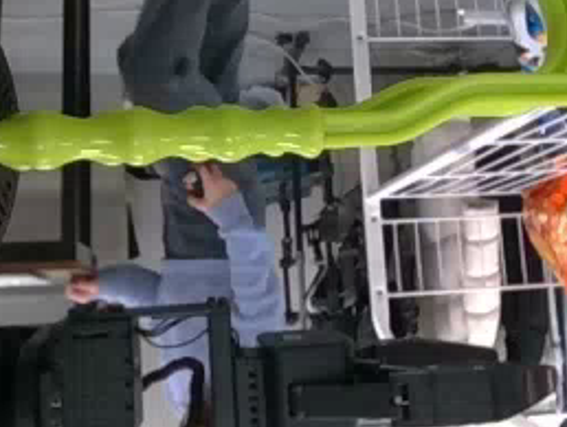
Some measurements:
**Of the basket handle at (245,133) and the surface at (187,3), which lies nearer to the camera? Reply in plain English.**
For the basket handle at (245,133) versus the surface at (187,3), closer to the camera is the basket handle at (245,133).

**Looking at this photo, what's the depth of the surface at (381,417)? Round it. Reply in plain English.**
Seen from the camera, the surface at (381,417) lies at a depth of 0.41 m.

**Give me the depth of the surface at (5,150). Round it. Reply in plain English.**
The surface at (5,150) is at a depth of 0.17 m.

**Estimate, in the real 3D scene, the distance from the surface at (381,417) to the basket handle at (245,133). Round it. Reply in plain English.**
In the real scene, the surface at (381,417) and the basket handle at (245,133) are separated by 0.26 m, point to point.

